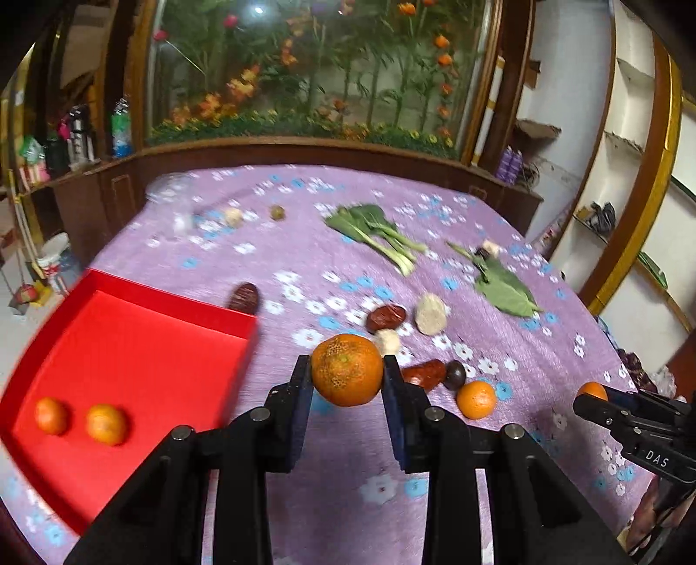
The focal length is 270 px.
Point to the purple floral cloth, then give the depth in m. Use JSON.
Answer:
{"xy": [544, 348], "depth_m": 0.280}

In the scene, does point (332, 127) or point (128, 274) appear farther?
point (332, 127)

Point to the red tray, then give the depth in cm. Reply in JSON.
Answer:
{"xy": [131, 348], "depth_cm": 18.9}

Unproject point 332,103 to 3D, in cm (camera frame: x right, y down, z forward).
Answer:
(-7.1, -93.3, 107.8)

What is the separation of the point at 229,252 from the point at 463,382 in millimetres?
318

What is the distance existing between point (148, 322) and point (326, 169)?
55.5cm

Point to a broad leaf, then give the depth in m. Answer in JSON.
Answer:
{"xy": [505, 294], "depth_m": 0.342}

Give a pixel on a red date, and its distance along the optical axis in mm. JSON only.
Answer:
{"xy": [424, 373], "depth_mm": 207}

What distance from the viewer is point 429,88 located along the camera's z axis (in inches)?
42.49

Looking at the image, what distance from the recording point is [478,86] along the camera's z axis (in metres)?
1.020

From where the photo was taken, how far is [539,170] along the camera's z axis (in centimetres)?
131.0

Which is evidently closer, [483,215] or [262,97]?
[483,215]

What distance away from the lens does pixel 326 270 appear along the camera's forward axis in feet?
1.090

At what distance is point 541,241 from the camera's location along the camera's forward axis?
1255 millimetres

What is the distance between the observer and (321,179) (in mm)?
591

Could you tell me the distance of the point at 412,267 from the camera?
36.1 centimetres

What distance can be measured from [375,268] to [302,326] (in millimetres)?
132

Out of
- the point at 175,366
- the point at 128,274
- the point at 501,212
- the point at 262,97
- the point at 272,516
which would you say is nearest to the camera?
the point at 272,516

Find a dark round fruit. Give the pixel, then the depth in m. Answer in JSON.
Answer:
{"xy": [455, 375], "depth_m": 0.215}

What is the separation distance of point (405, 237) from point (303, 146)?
975 mm

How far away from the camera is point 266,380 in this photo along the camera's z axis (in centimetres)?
20.9

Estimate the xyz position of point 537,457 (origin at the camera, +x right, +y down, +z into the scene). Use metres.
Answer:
(0.053, 0.046, 0.049)
